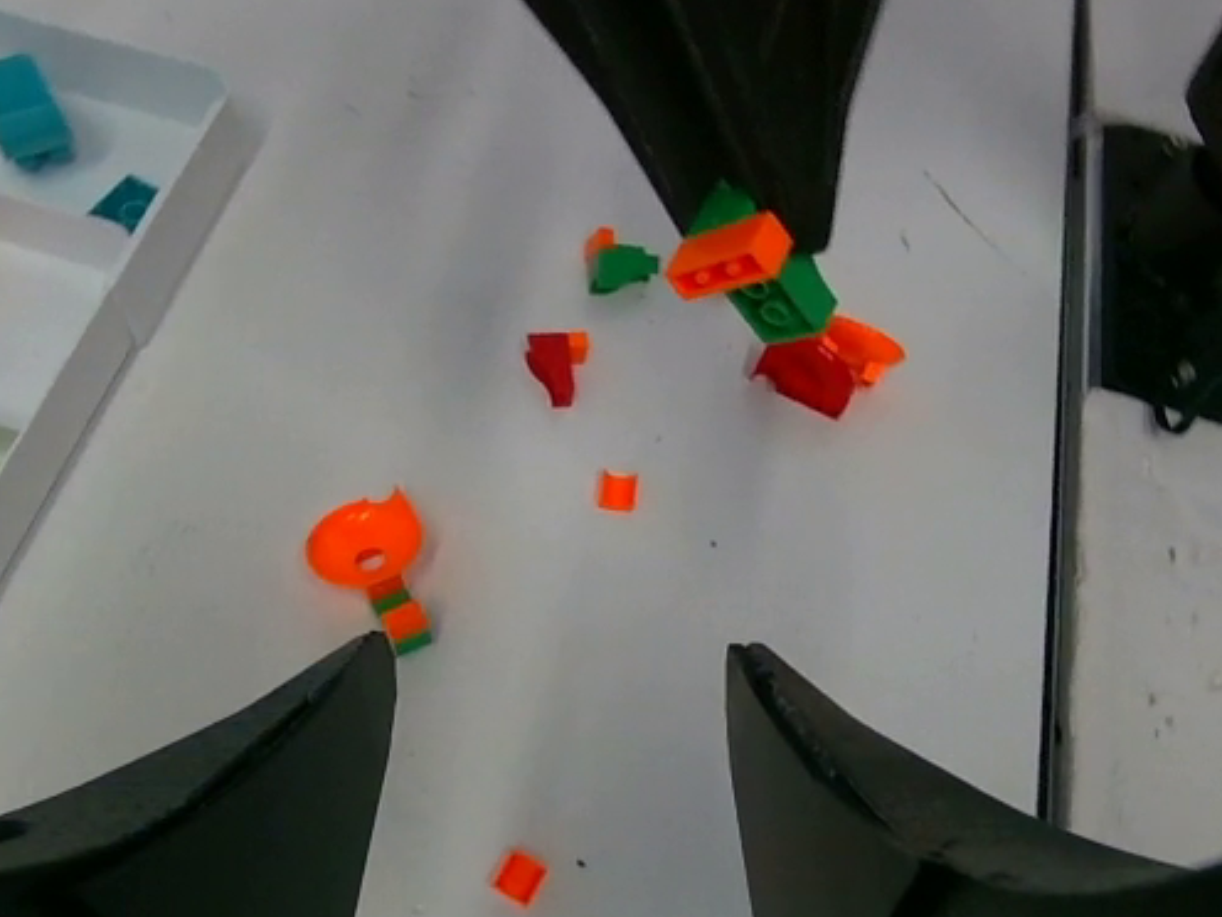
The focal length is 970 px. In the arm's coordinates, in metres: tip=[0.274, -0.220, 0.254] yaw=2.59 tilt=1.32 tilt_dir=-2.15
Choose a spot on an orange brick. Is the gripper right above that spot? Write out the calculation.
Orange brick: pixel (737, 255)
Going straight down, the gripper lands at: (521, 860)
Error right in the image ≈ 0.030 m
Error up in the image ≈ 0.079 m
Image right, in the arm's axes = (cos(yaw), sin(yaw)) = (cos(2.59), sin(2.59)) = (-0.852, 0.524)
Image up, in the arm's axes = (-sin(yaw), cos(yaw)) = (-0.524, -0.852)
Move = error right · image right + error up · image up = 0.030 · (-0.852, 0.524) + 0.079 · (-0.524, -0.852) = (-0.067, -0.052) m
New position = tip + move = (0.274, -0.220) + (-0.067, -0.052) = (0.207, -0.272) m
Length of the move = √((-0.067)² + (-0.052)²) = 0.085 m
Lined up (within 0.02 m)? 0.085 ≥ 0.02, so no
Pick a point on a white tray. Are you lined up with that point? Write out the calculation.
White tray: pixel (3, 373)
Going straight down, the gripper lands at: (521, 860)
Error right in the image ≈ -0.235 m
Error up in the image ≈ 0.196 m
Image right, in the arm's axes = (cos(yaw), sin(yaw)) = (cos(2.59), sin(2.59)) = (-0.852, 0.524)
Image up, in the arm's axes = (-sin(yaw), cos(yaw)) = (-0.524, -0.852)
Move = error right · image right + error up · image up = -0.235 · (-0.852, 0.524) + 0.196 · (-0.524, -0.852) = (0.098, -0.290) m
New position = tip + move = (0.274, -0.220) + (0.098, -0.290) = (0.372, -0.510) m
Length of the move = √(0.098² + (-0.290)²) = 0.306 m
Lined up (within 0.02 m)? 0.306 ≥ 0.02, so no
